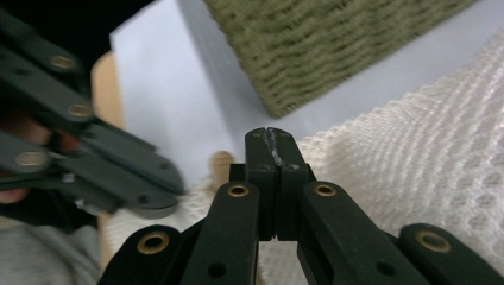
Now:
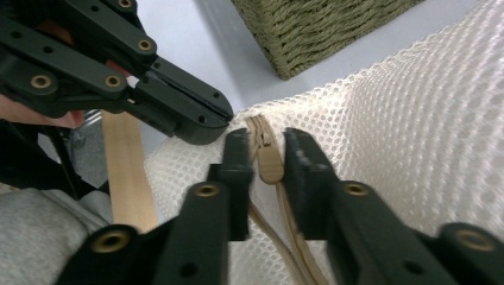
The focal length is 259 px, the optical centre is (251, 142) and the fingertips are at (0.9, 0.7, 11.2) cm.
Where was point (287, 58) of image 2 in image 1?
[276, 99]
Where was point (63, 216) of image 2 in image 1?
[48, 258]
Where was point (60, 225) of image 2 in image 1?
[43, 268]
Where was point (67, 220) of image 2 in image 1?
[52, 262]
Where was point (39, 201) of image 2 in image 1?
[26, 241]
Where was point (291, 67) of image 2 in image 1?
[282, 106]
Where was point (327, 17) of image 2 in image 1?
[316, 58]
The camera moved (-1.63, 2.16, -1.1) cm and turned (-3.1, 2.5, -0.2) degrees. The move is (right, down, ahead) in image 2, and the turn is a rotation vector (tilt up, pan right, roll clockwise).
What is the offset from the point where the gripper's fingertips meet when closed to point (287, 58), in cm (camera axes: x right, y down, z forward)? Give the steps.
In image 1: (276, 99)
Lens distortion: small
Without the rotation = (276, 99) rotated by (3.1, -2.5, 0.2) degrees = (265, 85)
Parallax in y = 85 - 58 = 27 px
Pixels from centre = 85 - 142 = -57 px
Depth = (focal length * move down - pixels from centre * move ahead) / parallax = (259 * 2.16 - (-57) * (-1.1)) / 27 = (559.44 - 62.7) / 27 = 496.74 / 27 = 18.4 cm
Right of the camera = (x - centre x) * depth / focal length = (287 - 251) * 18.4 / 259 = 2.6 cm
Down from the camera = (y - centre y) * depth / focal length = (58 - 142) * 18.4 / 259 = -6.0 cm
Offset = (right, down, depth) - fingertips = (2.6, -6.0, 18.4) - (0.9, 0.7, 11.2) = (1.7, -6.7, 7.2) cm
Between the fingers? no
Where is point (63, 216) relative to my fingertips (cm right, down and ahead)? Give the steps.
In image 1: (48, 258)
Lens distortion: small
Without the rotation = (48, 258) rotated by (3.1, -2.5, 0.2) degrees = (34, 245)
Parallax in x = 34 - 63 = -29 px
Pixels from centre = 34 - 251 = -217 px
Depth = (focal length * move right - pixels from centre * move ahead) / parallax = (259 * (-1.63) - (-217) * (-1.1)) / (-29) = (-422.17 - 238.7) / (-29) = -660.87 / (-29) = 22.8 cm
Right of the camera: about -16.7 cm
Down from the camera: about 6.6 cm
Offset = (right, down, depth) - fingertips = (-16.7, 6.6, 22.8) - (0.9, 0.7, 11.2) = (-17.6, 5.9, 11.6) cm
Between the fingers? no
